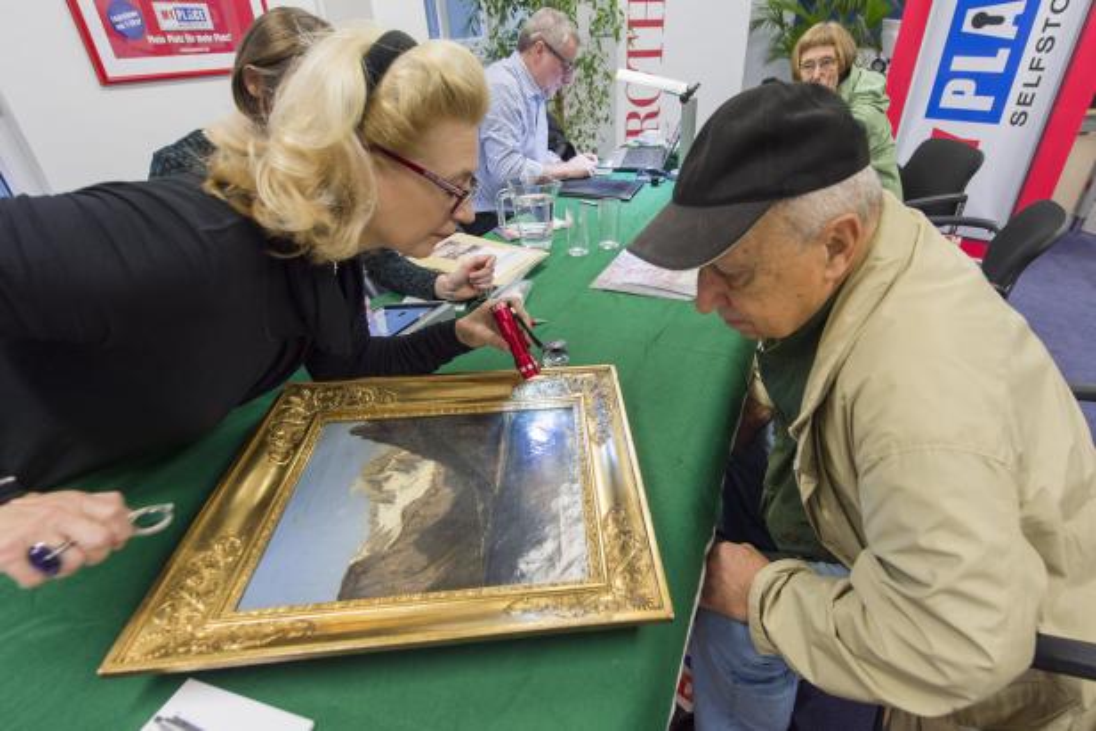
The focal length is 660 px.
Query: If I drew a straight line from the gilded picture frame at pixel x=410, y=527 to the black flat cap at pixel x=753, y=169, how long would it be? (Unit: metres) Digits only.
Result: 0.523
Query: Guess how far the notebook at pixel x=472, y=246 is from the lens. (Unit: metres) Digits only.
Result: 1.451
Query: Next: overall length of the gilded picture frame. (Unit: metres) Digits only.
Result: 0.609
Query: What does the black flat cap measure lengthwise? (Unit: metres) Digits only.
Result: 0.272
